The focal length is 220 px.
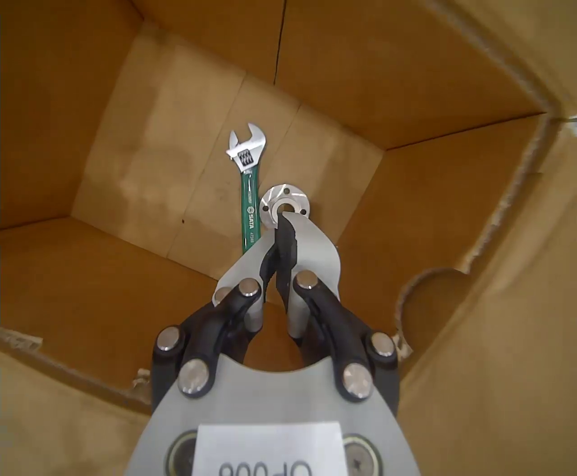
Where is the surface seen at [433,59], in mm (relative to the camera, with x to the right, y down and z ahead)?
(78, -87, 102)

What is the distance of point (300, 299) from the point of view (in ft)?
0.278

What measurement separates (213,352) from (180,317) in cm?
13.8

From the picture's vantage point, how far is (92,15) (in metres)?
0.149

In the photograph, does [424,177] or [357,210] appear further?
[357,210]

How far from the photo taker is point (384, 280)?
0.537 feet

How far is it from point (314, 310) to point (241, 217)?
17.7cm

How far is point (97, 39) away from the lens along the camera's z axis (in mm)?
166

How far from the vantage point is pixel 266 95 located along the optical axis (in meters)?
0.225

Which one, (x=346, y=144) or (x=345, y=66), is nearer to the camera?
(x=345, y=66)

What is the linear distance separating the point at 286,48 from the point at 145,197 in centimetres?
20.3

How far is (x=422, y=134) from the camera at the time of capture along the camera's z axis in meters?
0.173

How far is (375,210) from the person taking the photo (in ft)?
0.704

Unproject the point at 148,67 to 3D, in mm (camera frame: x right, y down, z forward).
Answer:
(-137, -169, 212)

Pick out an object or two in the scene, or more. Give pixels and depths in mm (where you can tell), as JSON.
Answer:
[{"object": "green wrench", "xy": [249, 203], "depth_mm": 240}, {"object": "small round metal ring", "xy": [285, 203]}]

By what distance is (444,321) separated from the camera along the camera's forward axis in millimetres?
115

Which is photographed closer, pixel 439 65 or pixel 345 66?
pixel 439 65

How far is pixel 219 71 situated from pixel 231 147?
0.078 metres
